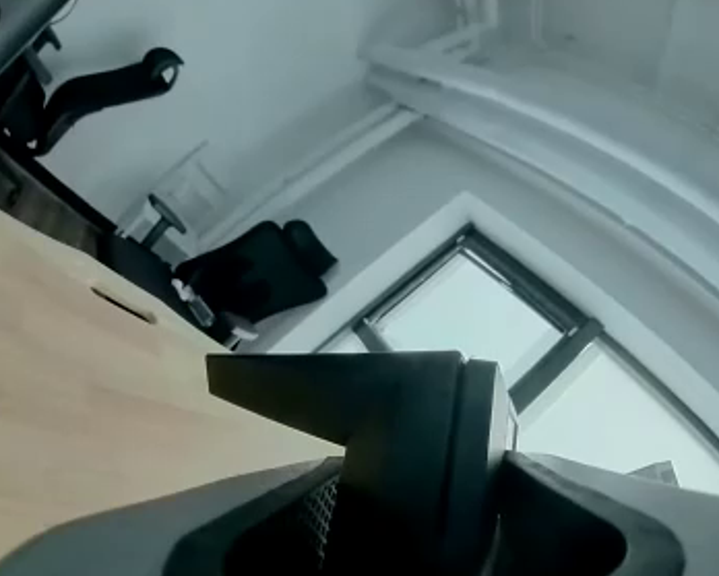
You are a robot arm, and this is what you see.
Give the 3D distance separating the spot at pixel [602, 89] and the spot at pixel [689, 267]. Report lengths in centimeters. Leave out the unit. 135.3
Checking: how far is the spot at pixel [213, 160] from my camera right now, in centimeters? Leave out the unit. 184.5
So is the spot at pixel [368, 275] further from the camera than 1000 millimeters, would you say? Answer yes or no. yes
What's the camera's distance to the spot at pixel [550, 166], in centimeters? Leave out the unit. 116.7
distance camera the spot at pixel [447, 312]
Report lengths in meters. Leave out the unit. 1.656
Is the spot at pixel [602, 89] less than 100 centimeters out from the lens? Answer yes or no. no
